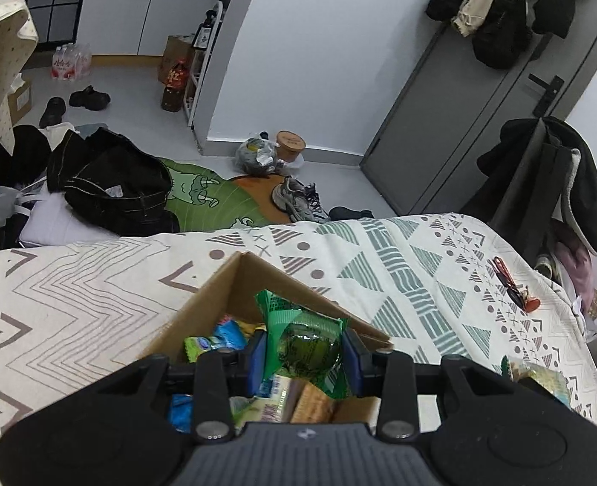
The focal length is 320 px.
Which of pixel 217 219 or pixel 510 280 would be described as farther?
pixel 217 219

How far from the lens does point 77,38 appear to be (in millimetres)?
1434

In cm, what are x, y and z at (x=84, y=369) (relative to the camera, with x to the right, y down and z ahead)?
(-19.3, 10.9, 21.9)

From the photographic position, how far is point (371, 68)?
1.322 meters

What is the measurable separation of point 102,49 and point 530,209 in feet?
8.381

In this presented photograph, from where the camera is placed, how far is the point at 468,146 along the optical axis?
1239mm

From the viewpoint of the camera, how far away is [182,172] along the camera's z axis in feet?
3.891

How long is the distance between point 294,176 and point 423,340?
1.145 metres

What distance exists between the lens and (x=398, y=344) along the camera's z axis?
0.379 meters

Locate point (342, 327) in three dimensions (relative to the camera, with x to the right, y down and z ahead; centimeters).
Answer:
(2.1, 4.0, 14.8)

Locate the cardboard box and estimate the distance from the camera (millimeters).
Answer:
(240,284), 289 millimeters

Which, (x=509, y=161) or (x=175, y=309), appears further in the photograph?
(x=509, y=161)

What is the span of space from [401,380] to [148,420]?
0.217 ft

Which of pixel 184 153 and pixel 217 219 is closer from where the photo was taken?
pixel 217 219

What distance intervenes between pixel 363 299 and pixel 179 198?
0.871 m

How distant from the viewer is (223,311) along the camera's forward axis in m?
0.307

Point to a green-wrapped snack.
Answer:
(304,347)

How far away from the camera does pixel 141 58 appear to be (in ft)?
5.912

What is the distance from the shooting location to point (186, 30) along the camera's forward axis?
5.946 feet
